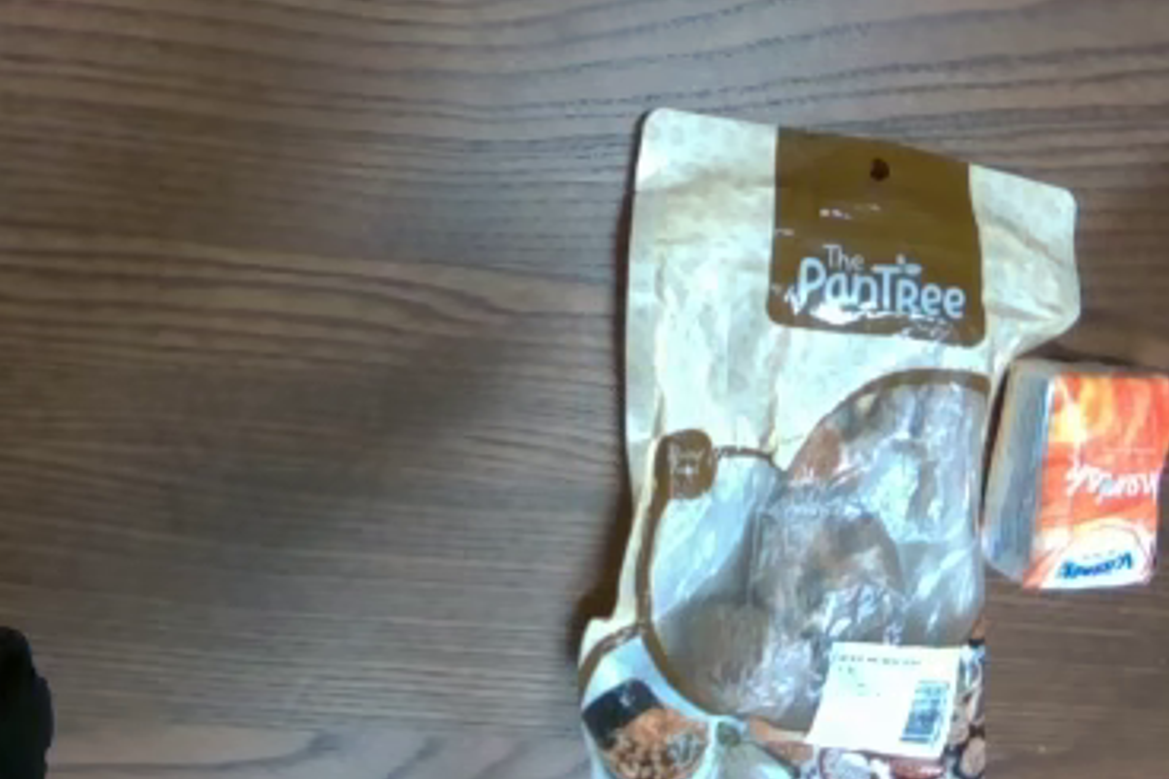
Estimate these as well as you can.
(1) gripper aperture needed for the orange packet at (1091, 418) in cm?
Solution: 5.4
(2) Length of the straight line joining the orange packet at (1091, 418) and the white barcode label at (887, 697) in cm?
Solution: 11.2
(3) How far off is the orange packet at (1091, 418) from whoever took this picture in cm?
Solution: 33.3
